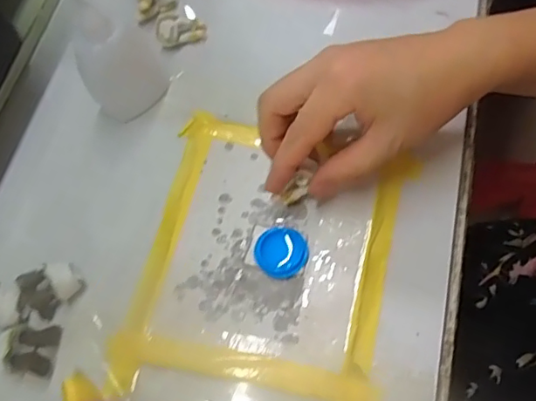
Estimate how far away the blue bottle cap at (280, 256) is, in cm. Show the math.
Edges: (252, 253), (308, 253)
True span ≈ 3.2 cm
Apparent span = 308 - 252 = 56 px
Focal length ≈ 540 px
Depth = focal length · true span / apparent span = 540 · 3.2 / 56 = 30.9 cm
